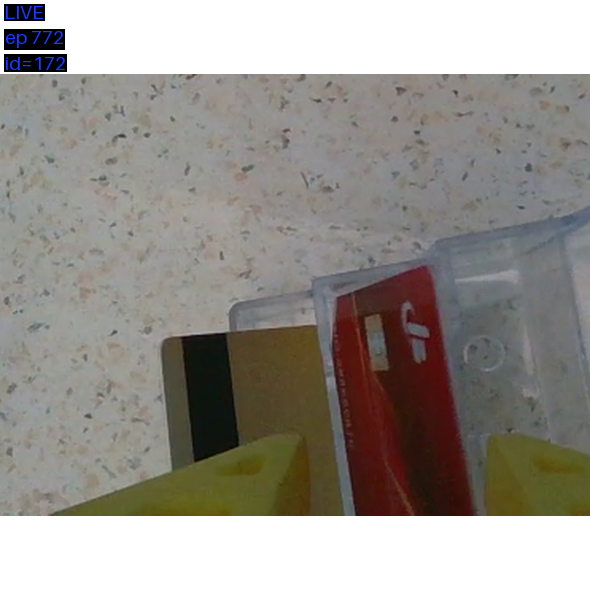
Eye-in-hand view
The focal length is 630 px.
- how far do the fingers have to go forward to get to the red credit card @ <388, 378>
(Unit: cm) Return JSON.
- {"estimate_cm": 2.5}
